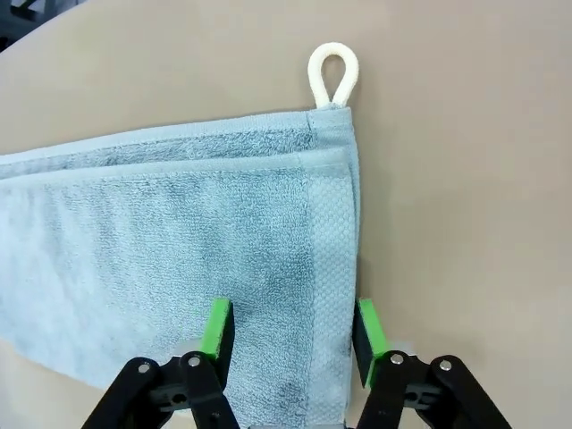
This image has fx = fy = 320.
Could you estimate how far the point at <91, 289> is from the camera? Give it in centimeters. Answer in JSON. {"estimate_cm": 17.9}
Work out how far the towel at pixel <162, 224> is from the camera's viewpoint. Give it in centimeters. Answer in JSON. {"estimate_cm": 15.6}
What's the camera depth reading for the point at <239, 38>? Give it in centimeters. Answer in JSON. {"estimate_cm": 13.5}
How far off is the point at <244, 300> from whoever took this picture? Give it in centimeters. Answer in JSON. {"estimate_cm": 15.4}
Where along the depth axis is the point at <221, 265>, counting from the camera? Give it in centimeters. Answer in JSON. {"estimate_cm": 15.4}
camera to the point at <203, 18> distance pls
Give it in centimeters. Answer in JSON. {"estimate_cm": 13.5}
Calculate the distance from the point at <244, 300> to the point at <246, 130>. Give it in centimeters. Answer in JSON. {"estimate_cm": 8.0}
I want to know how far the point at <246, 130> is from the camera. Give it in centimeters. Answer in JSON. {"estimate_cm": 13.9}
